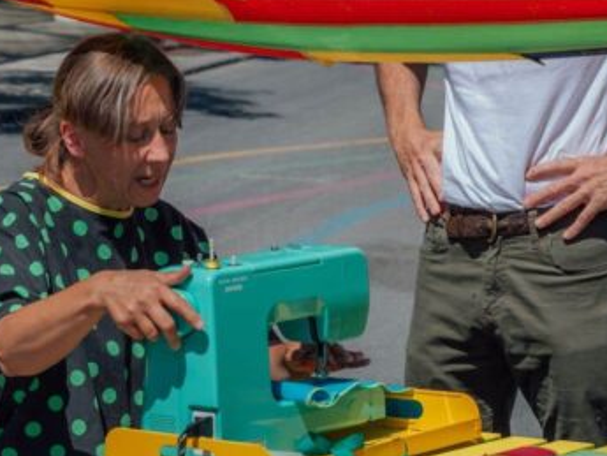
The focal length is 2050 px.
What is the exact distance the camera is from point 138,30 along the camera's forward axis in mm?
3769

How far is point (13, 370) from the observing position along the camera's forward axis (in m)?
3.49

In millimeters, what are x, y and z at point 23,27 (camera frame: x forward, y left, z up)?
(22899, 3092, 2222)

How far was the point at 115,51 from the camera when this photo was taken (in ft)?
12.0

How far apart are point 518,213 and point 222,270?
3.04 ft

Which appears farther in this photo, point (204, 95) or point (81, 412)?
point (204, 95)

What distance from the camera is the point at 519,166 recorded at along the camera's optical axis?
4011 millimetres

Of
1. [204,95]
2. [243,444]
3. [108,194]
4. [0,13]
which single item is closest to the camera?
[243,444]

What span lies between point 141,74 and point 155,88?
0.12 feet

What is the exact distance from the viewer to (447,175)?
4.13m

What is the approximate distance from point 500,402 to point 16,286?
111 centimetres

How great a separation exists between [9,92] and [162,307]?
14.0 m

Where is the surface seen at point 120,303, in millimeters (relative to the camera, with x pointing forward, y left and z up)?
(3280, 289, -119)

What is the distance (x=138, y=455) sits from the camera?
3302 millimetres

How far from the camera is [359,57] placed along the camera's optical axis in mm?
3481

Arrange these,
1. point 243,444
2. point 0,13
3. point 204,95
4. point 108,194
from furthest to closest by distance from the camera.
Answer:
point 0,13 → point 204,95 → point 108,194 → point 243,444

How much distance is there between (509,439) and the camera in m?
3.64

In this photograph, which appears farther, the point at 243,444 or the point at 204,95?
the point at 204,95

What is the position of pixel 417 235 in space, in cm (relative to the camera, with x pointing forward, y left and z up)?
(1072, -60, -4)

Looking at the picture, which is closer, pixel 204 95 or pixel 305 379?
pixel 305 379

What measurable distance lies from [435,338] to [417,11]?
39.3 inches

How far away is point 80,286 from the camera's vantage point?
3366 mm

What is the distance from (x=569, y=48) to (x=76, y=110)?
905 millimetres
